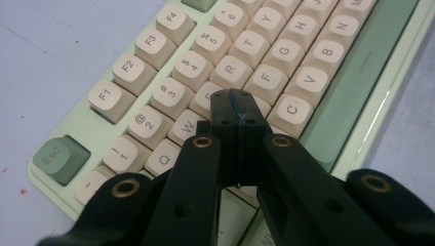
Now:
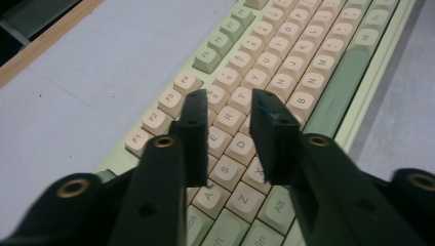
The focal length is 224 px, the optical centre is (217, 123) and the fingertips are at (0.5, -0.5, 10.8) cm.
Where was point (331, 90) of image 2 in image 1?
[368, 39]
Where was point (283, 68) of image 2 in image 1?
[304, 7]
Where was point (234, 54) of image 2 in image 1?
out of view
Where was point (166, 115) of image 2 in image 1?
[146, 64]
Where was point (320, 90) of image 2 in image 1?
[351, 40]
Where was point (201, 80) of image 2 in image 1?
[194, 20]
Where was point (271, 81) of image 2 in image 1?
[287, 25]
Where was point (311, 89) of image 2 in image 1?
[341, 37]
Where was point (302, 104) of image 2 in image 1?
[328, 56]
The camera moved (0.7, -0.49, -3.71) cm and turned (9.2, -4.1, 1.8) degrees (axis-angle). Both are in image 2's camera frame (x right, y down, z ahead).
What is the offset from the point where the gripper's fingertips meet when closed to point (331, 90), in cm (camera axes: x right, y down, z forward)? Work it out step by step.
Match in image 1: (368, 39)
Lens distortion: small
Without the rotation = (368, 39) rotated by (-9.2, 4.1, -1.8) degrees = (382, 70)
Shift in x = 382 - 331 = 51 px
Pixels from centre = 382 - 217 = 165 px
Depth = (focal length × move right - pixels from centre × move ahead) / shift = (224 × 0.7 - 165 × (-3.71)) / 51 = (156.8 - (-612.15)) / 51 = 768.95 / 51 = 15.1 cm
Right of the camera = (x - centre x) × depth / focal length = (331 - 217) × 15.1 / 224 = 7.7 cm
Down from the camera = (y - centre y) × depth / focal length = (90 - 123) × 15.1 / 224 = -2.2 cm
From the fingertips = (right, down, depth) - fingertips = (7.7, -2.2, 15.1) - (0.5, -0.5, 10.8) = (7.2, -1.7, 4.3) cm
Between the fingers? no
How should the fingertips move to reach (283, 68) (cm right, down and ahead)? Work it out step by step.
Match in image 1: (304, 7)
Lens distortion: small
Without the rotation = (304, 7) rotated by (-9.2, 4.1, -1.8) degrees = (313, 44)
Shift in x = 313 - 283 = 30 px
Pixels from centre = 313 - 217 = 96 px
Depth = (focal length × move right - pixels from centre × move ahead) / shift = (224 × 0.7 - 96 × (-3.71)) / 30 = (156.8 - (-356.16)) / 30 = 512.96 / 30 = 17.1 cm
Right of the camera = (x - centre x) × depth / focal length = (283 - 217) × 17.1 / 224 = 5.0 cm
Down from the camera = (y - centre y) × depth / focal length = (68 - 123) × 17.1 / 224 = -4.2 cm
From the fingertips = (right, down, depth) - fingertips = (5.0, -4.2, 17.1) - (0.5, -0.5, 10.8) = (4.5, -3.7, 6.3) cm
Between the fingers? no
